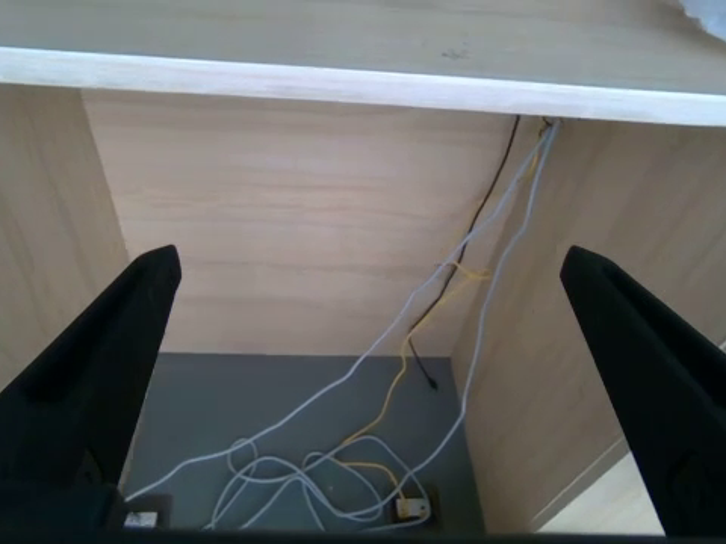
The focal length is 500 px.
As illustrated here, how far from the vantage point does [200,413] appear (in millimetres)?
1099

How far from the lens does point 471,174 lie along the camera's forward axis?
89.5 centimetres

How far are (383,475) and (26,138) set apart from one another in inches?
34.58

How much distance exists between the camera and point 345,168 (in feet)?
2.836

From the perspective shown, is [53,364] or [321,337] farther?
[321,337]

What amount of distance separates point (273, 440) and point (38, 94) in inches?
30.55

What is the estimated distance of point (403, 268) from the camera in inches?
41.15

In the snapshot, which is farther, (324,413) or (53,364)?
(324,413)

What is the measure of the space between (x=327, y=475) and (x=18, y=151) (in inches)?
31.86

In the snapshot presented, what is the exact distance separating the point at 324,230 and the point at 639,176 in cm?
52.2

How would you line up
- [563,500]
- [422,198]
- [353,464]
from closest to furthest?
[563,500]
[422,198]
[353,464]

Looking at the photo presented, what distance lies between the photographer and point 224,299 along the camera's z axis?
1056 millimetres

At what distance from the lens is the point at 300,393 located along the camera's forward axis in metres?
1.154

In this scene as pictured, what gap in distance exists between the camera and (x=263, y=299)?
1.073 metres

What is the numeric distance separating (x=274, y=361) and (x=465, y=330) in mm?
451

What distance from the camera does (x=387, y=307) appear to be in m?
1.127

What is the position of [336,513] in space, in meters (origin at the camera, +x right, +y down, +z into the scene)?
(-0.052, 0.485, 1.005)

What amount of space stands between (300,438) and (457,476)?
0.346 metres

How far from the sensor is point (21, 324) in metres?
0.570

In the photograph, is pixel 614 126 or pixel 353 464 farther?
pixel 353 464

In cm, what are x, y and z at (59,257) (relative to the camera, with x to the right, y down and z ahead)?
(-40.6, -1.9, 66.3)

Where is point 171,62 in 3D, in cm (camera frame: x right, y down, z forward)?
(-8.5, -9.3, 22.5)

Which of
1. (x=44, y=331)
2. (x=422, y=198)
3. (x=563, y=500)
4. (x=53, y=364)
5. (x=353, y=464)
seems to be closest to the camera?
(x=53, y=364)
